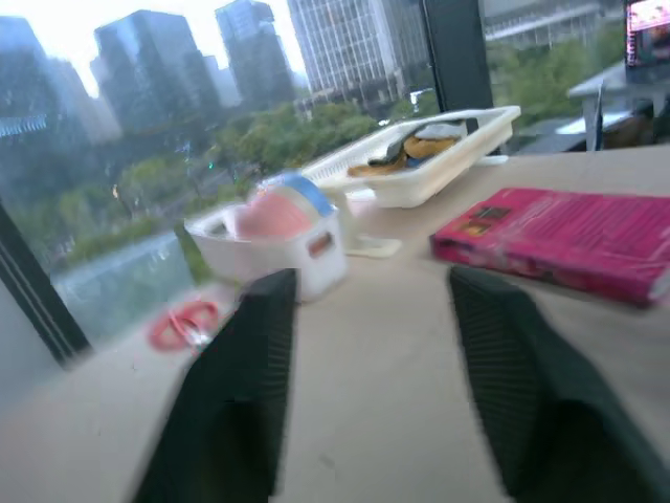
Q1. Work out how far the spot at pixel (526, 244) is from the camera's viewpoint.
[A] 40 cm
[B] 85 cm
A1. [A] 40 cm

Q2. Which is farther out, the spot at pixel (487, 201) or the spot at pixel (131, 108)?
[A] the spot at pixel (487, 201)
[B] the spot at pixel (131, 108)
A2. [B] the spot at pixel (131, 108)

Q3. Let me check the distance from the spot at pixel (487, 201) to the spot at pixel (131, 108).
[A] 76 cm
[B] 156 cm
A3. [A] 76 cm

Q4. From where the camera stands, is the spot at pixel (152, 333) or the spot at pixel (633, 241) closer?
[A] the spot at pixel (152, 333)
[B] the spot at pixel (633, 241)
A4. [B] the spot at pixel (633, 241)

Q5. how far is it the spot at pixel (152, 333) to the spot at pixel (597, 252)
[A] 51 cm
[B] 25 cm
[C] 210 cm
[D] 103 cm
A5. [A] 51 cm

Q6. Where along the depth axis is the spot at pixel (597, 252), counting from the camera?
[A] 35 cm
[B] 24 cm
A6. [A] 35 cm

